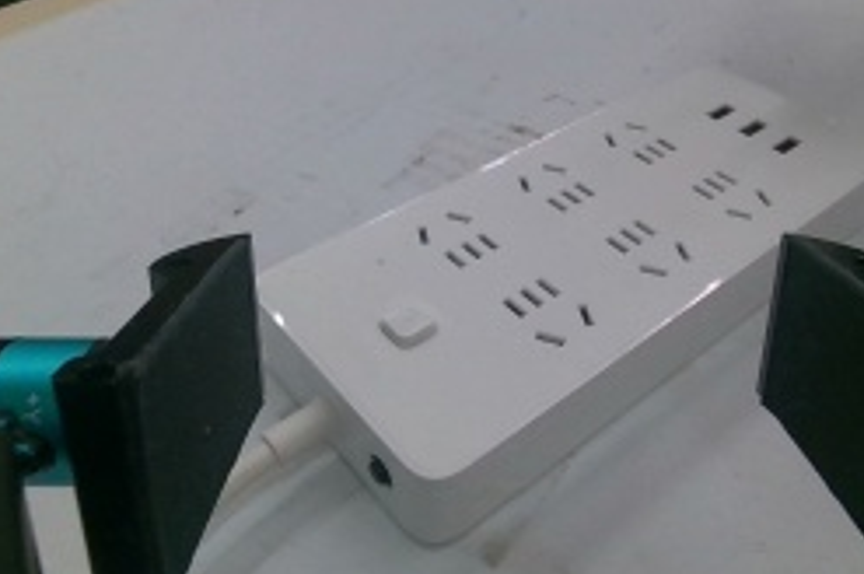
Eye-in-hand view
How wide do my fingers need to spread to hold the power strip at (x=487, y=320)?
90 millimetres.
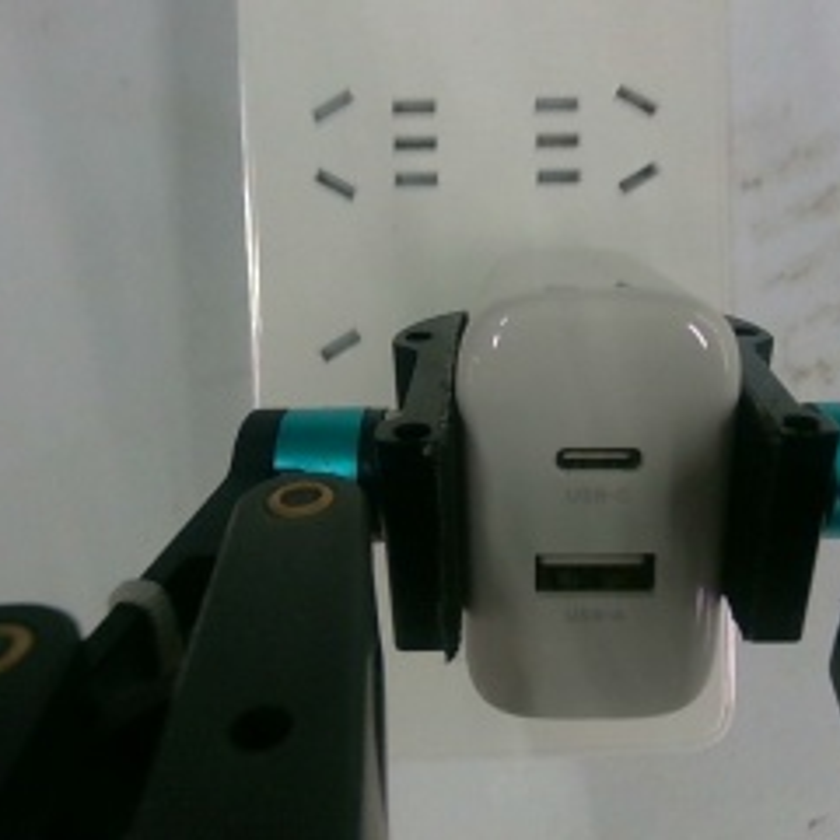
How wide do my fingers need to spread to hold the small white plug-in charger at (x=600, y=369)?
32 millimetres.
